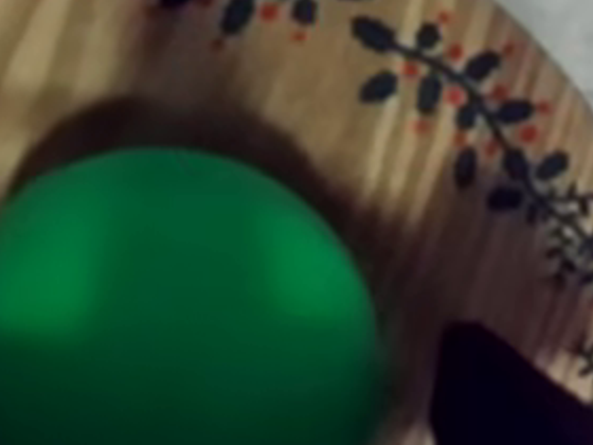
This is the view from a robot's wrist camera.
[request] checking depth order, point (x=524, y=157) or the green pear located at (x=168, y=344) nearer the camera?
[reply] the green pear located at (x=168, y=344)
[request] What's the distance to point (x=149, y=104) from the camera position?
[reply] ~13.3cm
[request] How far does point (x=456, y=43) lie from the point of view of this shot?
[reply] ~13.9cm
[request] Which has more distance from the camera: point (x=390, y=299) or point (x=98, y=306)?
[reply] point (x=390, y=299)
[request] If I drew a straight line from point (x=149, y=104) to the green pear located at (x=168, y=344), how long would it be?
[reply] ~4.8cm
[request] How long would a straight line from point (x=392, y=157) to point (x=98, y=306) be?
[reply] ~6.2cm
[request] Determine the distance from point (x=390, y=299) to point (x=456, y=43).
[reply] ~4.7cm
